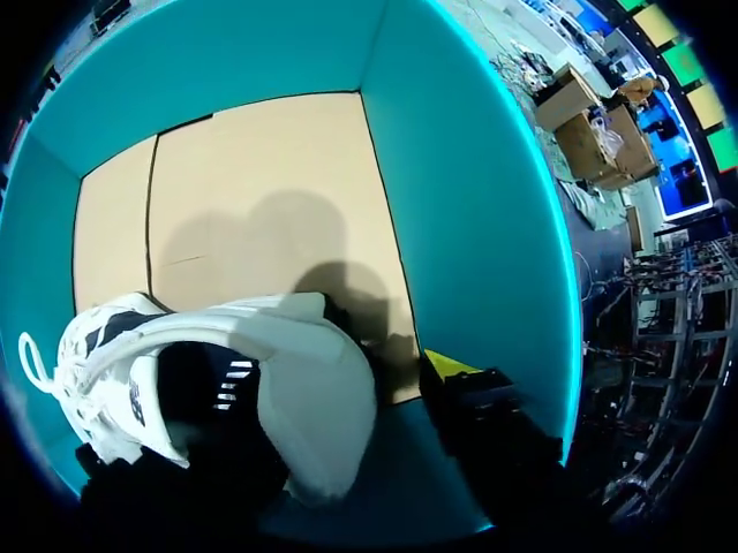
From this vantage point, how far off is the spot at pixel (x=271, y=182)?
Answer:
Around 16.9 cm
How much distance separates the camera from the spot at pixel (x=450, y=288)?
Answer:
Around 12.5 cm
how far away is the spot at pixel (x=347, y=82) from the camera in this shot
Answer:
Around 17.9 cm
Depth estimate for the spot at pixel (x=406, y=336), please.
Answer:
Around 18.1 cm
